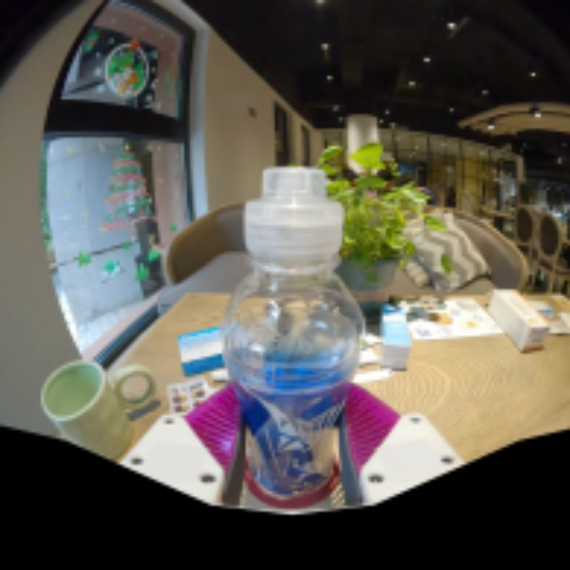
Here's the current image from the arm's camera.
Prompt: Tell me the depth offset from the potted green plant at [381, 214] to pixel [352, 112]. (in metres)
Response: 3.638

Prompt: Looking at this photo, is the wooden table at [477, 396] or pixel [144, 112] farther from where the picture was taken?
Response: pixel [144, 112]

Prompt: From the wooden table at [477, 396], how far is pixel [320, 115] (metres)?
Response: 6.251

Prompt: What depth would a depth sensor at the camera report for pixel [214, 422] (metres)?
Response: 0.097

